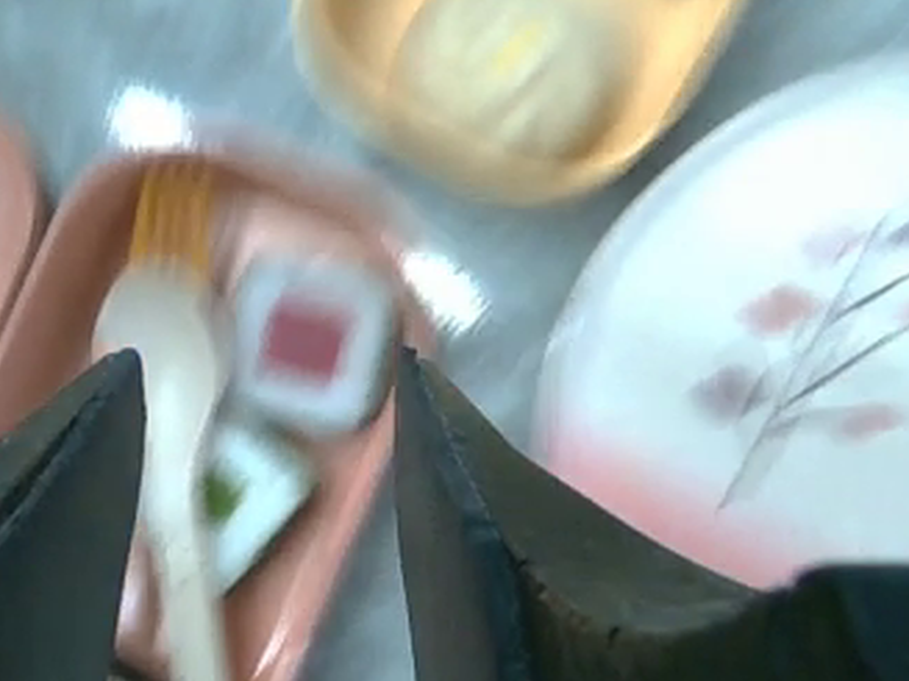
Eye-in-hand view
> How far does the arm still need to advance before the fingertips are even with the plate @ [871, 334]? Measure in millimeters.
around 82 mm
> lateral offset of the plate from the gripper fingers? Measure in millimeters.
152 mm to the right
